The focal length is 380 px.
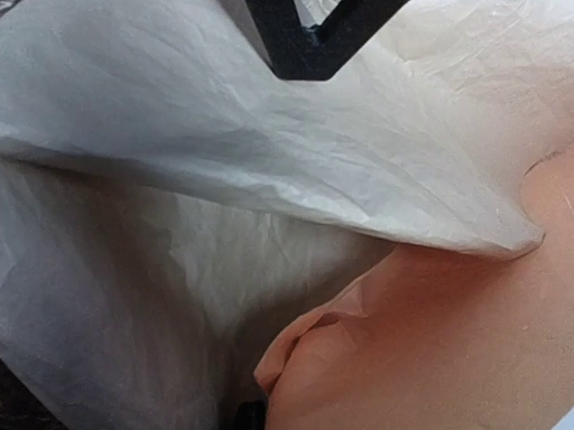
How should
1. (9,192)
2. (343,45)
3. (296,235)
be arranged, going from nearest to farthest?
1. (9,192)
2. (343,45)
3. (296,235)

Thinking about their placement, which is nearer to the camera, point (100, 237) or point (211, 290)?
point (100, 237)

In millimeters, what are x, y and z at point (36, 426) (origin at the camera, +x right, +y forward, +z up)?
(-57, 66, -49)

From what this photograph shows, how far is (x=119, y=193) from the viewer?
3.40 inches

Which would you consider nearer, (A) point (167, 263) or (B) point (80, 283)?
(B) point (80, 283)

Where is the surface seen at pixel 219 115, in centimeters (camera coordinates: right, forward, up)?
(-1.7, 9.5, 2.5)

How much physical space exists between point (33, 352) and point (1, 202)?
0.032m

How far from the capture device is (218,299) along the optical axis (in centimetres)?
10.3

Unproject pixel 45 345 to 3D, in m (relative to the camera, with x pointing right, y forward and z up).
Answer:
(-0.050, 0.066, -0.027)

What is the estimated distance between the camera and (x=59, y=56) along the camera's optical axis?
7.0 centimetres

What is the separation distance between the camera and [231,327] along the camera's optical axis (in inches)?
4.15

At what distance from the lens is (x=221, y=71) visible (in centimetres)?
9.5

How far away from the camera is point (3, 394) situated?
61 millimetres

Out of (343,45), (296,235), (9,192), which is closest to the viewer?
(9,192)

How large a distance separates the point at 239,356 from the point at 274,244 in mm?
35

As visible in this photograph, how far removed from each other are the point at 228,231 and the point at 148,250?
0.93 inches

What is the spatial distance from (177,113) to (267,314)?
0.063m

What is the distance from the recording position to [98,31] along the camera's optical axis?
0.251ft

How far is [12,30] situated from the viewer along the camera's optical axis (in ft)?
0.204

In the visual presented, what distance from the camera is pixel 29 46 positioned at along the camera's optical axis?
0.065 metres

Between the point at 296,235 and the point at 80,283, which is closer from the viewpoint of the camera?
the point at 80,283
